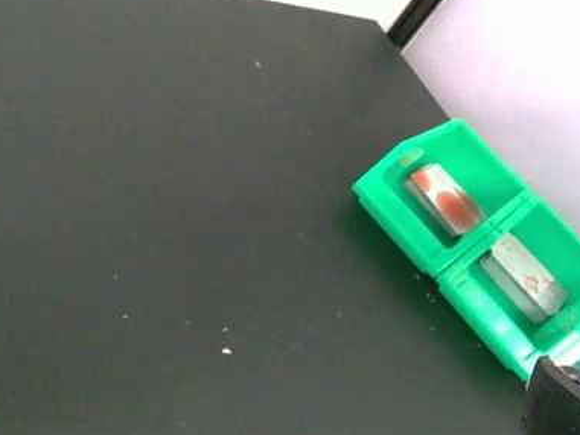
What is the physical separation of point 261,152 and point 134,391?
0.958 feet

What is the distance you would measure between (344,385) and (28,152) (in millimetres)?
314

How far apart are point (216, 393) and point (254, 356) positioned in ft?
0.150

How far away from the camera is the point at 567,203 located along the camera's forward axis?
81.4 centimetres

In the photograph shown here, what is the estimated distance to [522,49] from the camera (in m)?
0.846

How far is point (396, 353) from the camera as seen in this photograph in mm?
533

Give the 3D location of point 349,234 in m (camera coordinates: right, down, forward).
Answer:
(0.058, 0.017, 0.600)

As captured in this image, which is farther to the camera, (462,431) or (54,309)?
(462,431)

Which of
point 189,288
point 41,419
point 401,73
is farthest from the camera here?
point 401,73

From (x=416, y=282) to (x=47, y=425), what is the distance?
14.74 inches

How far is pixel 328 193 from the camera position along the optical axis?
0.621 meters

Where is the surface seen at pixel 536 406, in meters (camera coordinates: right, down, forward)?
(0.038, 0.029, 0.096)

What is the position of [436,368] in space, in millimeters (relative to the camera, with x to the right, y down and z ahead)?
(129, 134, 547)

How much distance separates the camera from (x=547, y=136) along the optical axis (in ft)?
2.714

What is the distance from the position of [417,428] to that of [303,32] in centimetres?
53.7

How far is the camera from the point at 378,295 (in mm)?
566

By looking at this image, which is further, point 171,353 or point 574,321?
point 574,321

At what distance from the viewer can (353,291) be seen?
55.4cm

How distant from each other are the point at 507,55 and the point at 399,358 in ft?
1.743

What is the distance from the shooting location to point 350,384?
0.488m

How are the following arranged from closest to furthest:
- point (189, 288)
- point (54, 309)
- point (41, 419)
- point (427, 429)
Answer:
point (41, 419) < point (54, 309) < point (189, 288) < point (427, 429)

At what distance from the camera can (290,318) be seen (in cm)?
49.8

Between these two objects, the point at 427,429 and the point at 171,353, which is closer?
the point at 171,353
